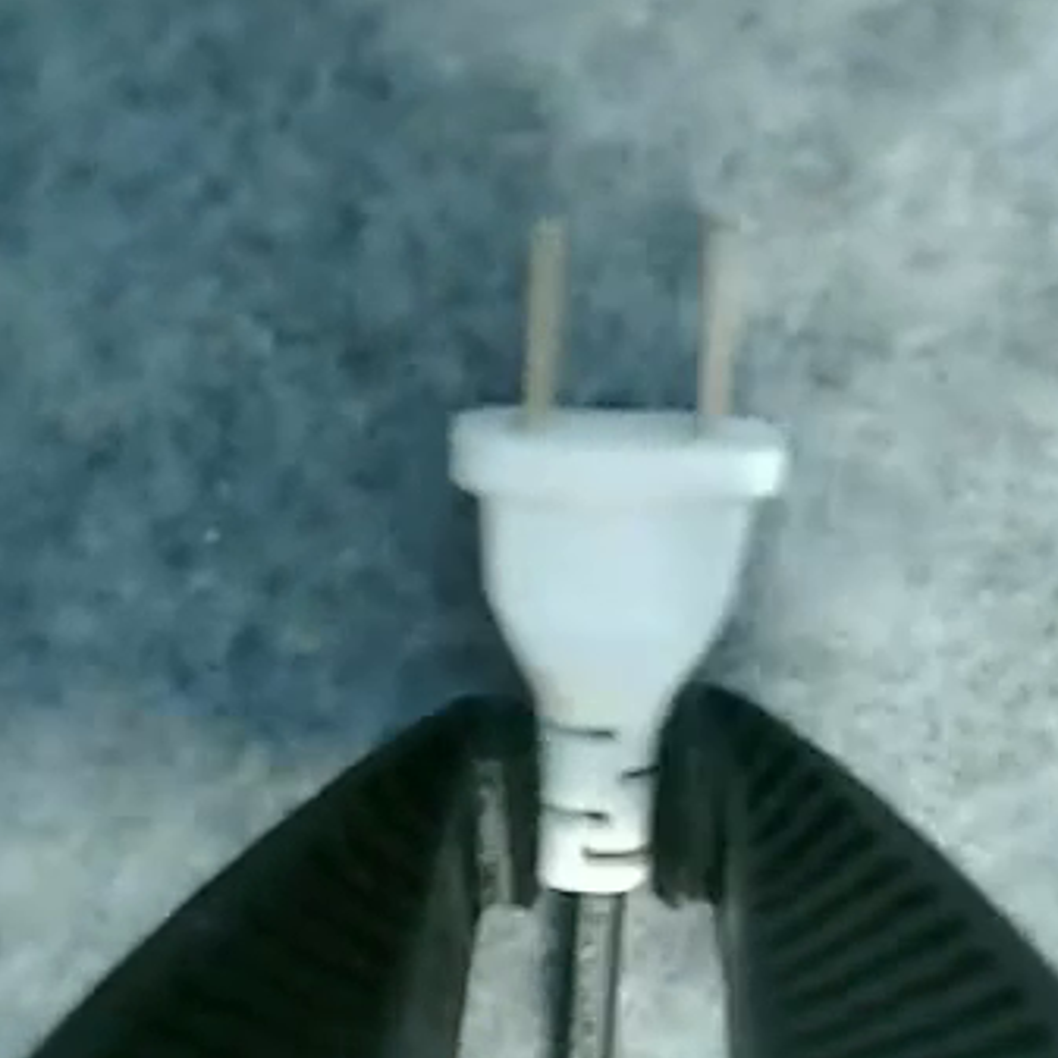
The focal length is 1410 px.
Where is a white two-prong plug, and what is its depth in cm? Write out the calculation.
Pixel: (616, 513)
Edge pixels: (485, 579), (752, 521)
Apparent size = sqrt((752 - 485)**2 + (579 - 521)**2) = 273 px
True size ~ 2.0 cm
Distance = focal length * true size / apparent size = 1410 * 2.0 / 273 = 10.3 cm
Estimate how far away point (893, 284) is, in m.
0.109
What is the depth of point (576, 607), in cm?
10.3
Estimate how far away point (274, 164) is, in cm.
10.4
